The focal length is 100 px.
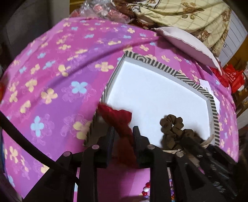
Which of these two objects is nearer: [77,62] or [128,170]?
[128,170]

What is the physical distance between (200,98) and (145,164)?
1.027 feet

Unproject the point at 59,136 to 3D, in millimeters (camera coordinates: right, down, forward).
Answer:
(-115, 58, 135)

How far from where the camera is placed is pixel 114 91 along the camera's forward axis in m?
0.194

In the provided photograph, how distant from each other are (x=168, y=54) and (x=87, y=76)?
1.118ft

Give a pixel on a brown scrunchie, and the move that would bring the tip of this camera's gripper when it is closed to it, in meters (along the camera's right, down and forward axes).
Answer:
[172,129], offset (0.091, 0.012, 0.029)

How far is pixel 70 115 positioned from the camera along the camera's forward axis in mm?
157

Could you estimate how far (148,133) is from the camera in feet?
0.558

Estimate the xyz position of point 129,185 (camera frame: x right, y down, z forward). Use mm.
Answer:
(10, 144, 122)

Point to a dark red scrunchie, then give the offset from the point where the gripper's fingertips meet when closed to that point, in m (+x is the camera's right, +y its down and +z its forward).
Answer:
(122, 122), offset (-0.002, -0.008, 0.011)

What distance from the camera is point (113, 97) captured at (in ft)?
0.617

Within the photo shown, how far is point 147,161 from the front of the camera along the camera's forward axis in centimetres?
6.7

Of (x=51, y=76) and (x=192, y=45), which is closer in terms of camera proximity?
(x=51, y=76)

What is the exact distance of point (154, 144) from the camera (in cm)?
16.3

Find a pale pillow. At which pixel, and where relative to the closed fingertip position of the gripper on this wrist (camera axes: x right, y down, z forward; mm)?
[186, 45], offset (266, -288, 155)

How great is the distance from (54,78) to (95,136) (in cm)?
15.8

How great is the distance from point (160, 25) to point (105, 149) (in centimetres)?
81.5

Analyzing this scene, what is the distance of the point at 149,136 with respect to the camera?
0.168 meters

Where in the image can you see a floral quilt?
[193,13]

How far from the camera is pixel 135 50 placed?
28.8 centimetres

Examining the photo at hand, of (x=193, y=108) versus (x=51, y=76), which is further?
(x=193, y=108)
